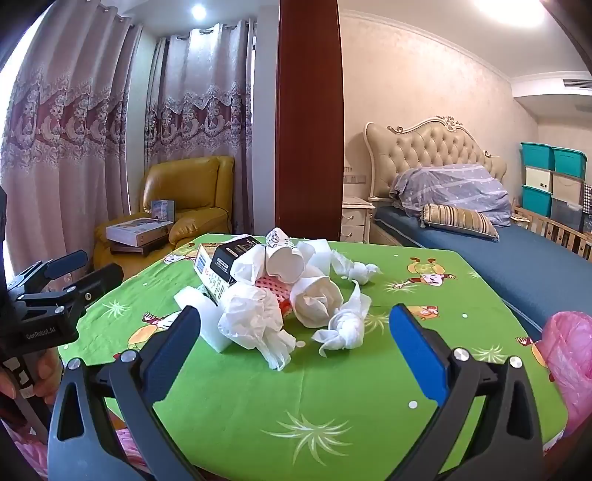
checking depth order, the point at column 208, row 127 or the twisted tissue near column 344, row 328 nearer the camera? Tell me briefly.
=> The twisted tissue near column 344, row 328 is nearer the lens.
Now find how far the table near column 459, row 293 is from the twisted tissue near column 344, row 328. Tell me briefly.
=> Around 295 millimetres.
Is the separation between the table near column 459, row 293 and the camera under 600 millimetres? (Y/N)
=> Y.
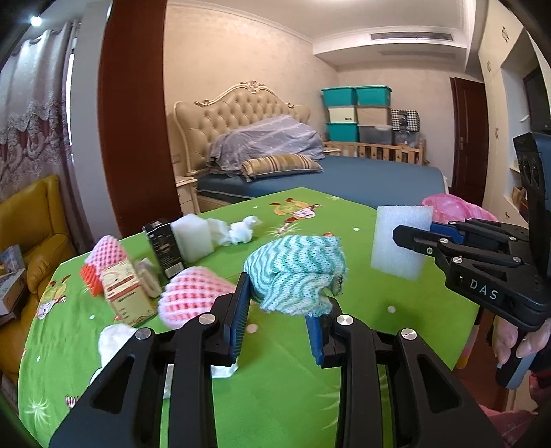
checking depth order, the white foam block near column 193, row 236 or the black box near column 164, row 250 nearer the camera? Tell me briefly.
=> The black box is nearer the lens.
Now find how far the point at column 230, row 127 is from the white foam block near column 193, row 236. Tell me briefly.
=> Around 2084 millimetres.
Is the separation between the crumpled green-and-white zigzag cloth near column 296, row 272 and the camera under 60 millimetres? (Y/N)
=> N.
